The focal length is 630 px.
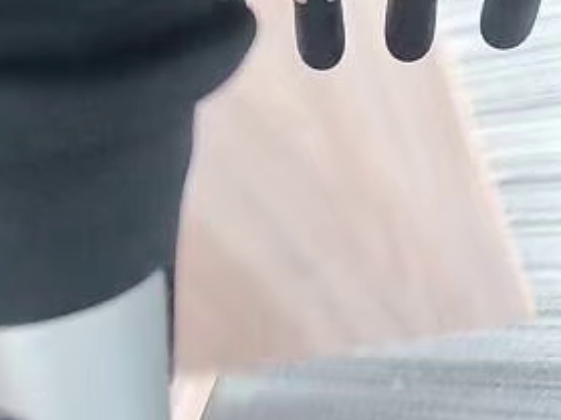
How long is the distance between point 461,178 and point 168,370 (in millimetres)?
409

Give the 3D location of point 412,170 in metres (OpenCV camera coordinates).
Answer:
(0.097, -0.028, 0.466)

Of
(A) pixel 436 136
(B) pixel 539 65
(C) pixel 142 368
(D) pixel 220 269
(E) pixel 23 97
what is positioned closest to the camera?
(E) pixel 23 97

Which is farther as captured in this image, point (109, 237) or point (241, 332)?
point (241, 332)

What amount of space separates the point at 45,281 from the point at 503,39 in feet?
0.504

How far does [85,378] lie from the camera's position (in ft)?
0.251

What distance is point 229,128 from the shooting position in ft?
1.520

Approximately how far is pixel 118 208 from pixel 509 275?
532 millimetres

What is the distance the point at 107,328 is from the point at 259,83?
37.0 centimetres

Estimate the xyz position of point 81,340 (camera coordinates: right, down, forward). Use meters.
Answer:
(-0.023, 0.015, 0.074)

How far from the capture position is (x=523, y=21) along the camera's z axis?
174 millimetres

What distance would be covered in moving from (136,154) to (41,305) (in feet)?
0.066

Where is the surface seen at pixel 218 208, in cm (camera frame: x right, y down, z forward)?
(-5.1, -0.1, 53.1)

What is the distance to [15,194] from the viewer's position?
0.062 m

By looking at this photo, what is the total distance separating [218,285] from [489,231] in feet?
0.858

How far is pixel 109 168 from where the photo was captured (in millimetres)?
65

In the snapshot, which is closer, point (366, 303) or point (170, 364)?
point (170, 364)

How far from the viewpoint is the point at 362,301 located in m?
0.609

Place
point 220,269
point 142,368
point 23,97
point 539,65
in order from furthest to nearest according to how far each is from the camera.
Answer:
point 539,65 > point 220,269 > point 142,368 > point 23,97

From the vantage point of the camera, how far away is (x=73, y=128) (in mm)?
60

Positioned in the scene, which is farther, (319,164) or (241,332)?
(241,332)

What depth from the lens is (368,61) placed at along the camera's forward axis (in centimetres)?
40.9

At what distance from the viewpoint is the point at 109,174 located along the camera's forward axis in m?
0.065
